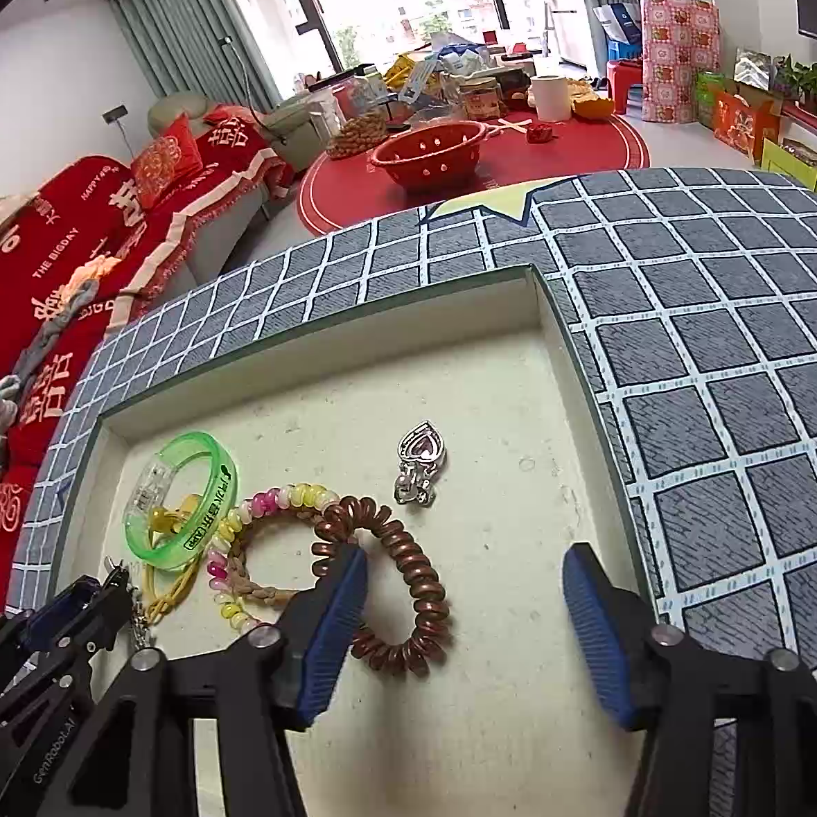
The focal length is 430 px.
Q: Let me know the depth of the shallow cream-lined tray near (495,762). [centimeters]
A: About 10.6 centimeters.
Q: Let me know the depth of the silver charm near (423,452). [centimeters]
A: About 16.3 centimeters.
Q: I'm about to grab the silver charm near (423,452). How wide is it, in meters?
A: The silver charm near (423,452): about 0.017 meters.
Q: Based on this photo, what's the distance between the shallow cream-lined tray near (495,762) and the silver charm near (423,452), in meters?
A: Best guess: 0.115 meters.
